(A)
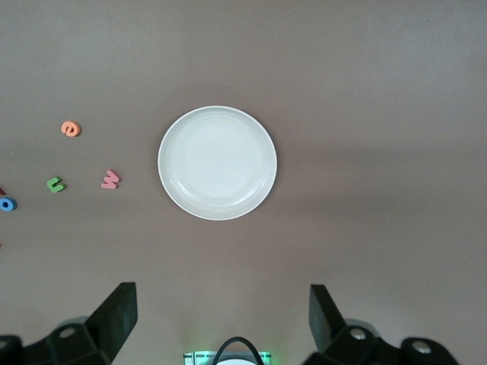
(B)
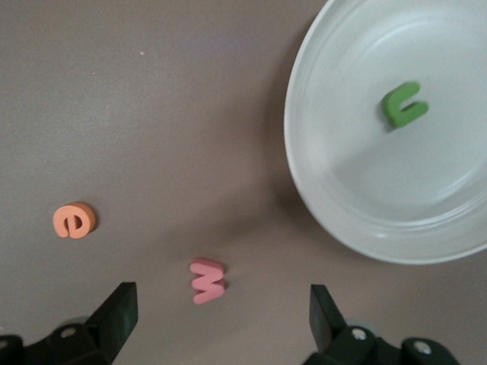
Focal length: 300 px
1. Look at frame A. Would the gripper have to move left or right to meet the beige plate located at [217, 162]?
With respect to the fingers, the beige plate located at [217, 162] is located on the left.
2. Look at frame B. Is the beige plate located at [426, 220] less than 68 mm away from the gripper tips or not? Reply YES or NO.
NO
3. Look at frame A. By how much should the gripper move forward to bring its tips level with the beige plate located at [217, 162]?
Along the tool axis, the beige plate located at [217, 162] sits beyond the tool tip by 359 mm.
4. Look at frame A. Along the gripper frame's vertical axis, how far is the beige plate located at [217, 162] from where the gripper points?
From the hand camera's perspective, the beige plate located at [217, 162] is offset from the gripper centerline by 54 mm up.
